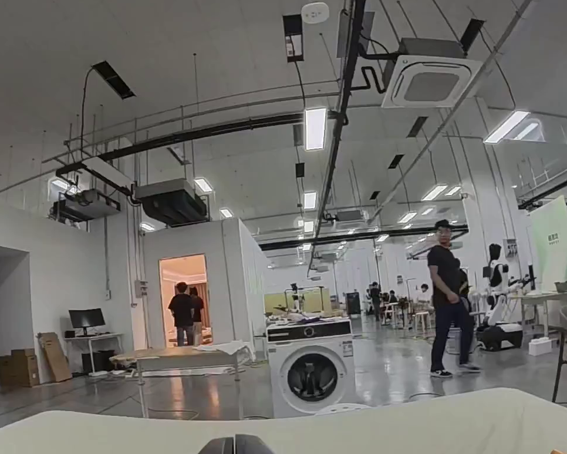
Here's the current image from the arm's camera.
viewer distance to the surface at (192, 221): 741.1 centimetres
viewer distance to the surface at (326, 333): 218.4 centimetres
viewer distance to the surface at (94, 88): 545.3 centimetres
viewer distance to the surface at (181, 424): 103.7 centimetres
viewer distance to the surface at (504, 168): 683.6 centimetres
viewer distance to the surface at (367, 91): 700.2 centimetres
